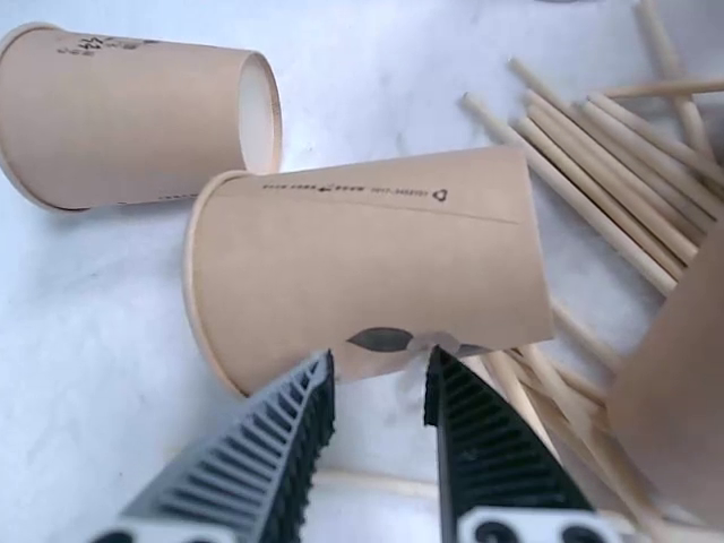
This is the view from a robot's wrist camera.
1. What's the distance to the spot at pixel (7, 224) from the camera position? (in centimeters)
23.4 centimetres.
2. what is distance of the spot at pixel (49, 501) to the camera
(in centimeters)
18.5 centimetres.
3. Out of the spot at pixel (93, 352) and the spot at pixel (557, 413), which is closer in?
The spot at pixel (557, 413).
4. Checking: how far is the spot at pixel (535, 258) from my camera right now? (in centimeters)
11.6 centimetres.
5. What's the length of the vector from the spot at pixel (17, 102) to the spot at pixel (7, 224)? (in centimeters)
9.1 centimetres.
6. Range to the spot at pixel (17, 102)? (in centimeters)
16.6 centimetres.
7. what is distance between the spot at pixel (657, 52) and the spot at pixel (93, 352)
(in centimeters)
24.2 centimetres.
